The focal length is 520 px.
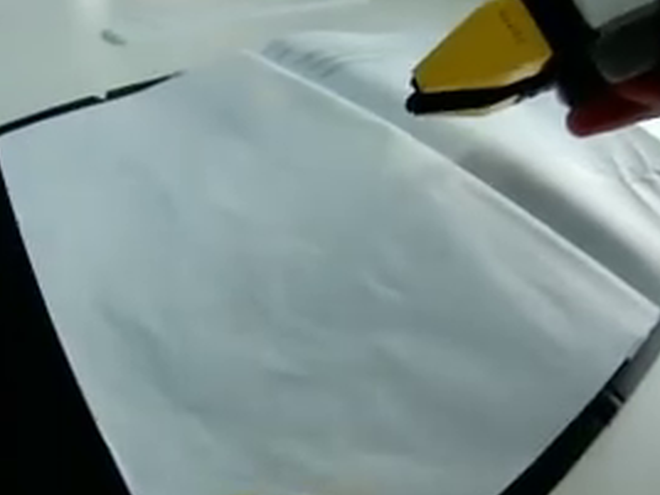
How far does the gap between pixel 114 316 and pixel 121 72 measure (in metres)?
0.240

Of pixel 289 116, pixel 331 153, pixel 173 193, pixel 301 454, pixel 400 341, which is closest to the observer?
pixel 301 454

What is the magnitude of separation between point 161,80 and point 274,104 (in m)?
0.098

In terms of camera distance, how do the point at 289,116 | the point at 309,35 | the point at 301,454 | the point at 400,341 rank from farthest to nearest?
1. the point at 309,35
2. the point at 289,116
3. the point at 400,341
4. the point at 301,454

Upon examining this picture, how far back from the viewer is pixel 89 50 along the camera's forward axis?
377 mm

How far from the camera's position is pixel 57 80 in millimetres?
325

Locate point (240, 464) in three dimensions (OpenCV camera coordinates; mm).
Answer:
(-23, 57, 127)

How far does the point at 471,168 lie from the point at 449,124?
0.143ft

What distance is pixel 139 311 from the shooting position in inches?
6.48

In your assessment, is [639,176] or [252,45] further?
[252,45]

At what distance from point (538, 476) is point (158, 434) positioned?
0.110m

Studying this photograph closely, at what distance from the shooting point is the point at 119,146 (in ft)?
0.814

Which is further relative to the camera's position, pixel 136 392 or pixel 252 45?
pixel 252 45

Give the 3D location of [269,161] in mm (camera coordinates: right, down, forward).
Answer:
(-28, -40, 239)

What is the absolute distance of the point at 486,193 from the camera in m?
0.226

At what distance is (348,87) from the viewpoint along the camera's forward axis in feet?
0.985

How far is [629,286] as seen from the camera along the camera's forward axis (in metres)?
0.187

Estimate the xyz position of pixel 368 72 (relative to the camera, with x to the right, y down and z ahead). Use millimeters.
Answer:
(26, -111, 318)

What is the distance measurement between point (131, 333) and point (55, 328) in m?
0.028

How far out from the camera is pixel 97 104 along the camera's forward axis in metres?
0.287

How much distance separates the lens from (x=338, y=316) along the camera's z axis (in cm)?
16.9

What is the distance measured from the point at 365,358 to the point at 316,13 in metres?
0.423
